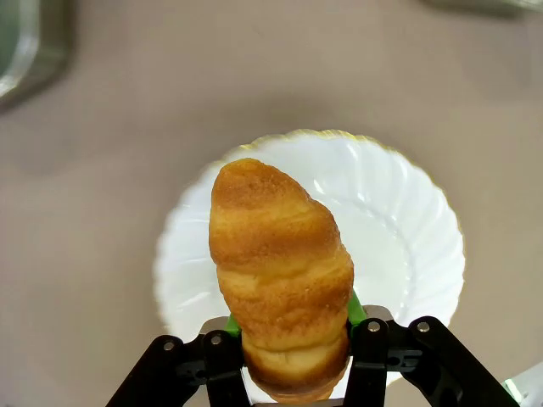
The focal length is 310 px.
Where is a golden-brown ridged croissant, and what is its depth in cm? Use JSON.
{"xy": [282, 259], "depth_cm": 10.1}
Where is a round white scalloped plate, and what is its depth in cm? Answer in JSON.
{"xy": [396, 222], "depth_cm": 17.9}
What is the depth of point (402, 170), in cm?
16.6
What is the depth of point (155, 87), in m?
0.163
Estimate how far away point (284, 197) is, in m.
0.104
